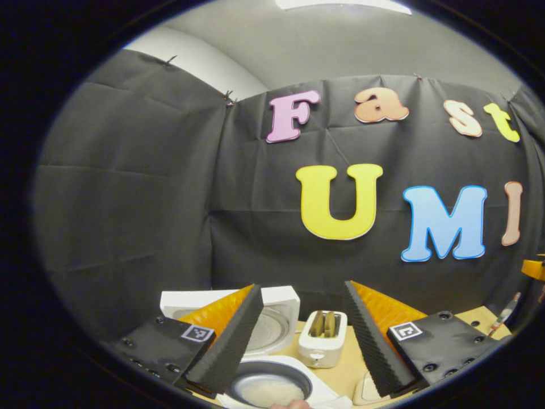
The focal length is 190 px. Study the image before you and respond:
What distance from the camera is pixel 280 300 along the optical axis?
0.275 m

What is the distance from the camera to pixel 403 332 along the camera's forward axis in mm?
49

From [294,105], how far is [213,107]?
1.715 feet

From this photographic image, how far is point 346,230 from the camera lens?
633 millimetres

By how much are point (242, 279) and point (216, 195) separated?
0.519 metres

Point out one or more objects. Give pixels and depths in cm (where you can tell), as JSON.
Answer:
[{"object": "rice cooker", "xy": [271, 388]}, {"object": "wooden table", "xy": [353, 364]}, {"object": "white toaster", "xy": [323, 341], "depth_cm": 36.3}]

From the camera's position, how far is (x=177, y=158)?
80.5 cm

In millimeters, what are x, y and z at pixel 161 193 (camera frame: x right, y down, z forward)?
(-524, -57, 736)

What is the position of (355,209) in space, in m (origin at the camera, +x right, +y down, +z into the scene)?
(0.315, 0.020, 0.636)

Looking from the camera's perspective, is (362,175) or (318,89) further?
(318,89)

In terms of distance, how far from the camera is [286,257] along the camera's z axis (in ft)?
2.434

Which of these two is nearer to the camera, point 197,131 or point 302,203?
point 302,203

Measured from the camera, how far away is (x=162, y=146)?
0.722 metres

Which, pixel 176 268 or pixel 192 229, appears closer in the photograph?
pixel 176 268

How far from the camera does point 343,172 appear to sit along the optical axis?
0.676 m

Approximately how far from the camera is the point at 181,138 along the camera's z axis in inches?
31.98

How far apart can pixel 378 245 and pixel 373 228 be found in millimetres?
75

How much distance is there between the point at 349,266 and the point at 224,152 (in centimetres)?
92.0
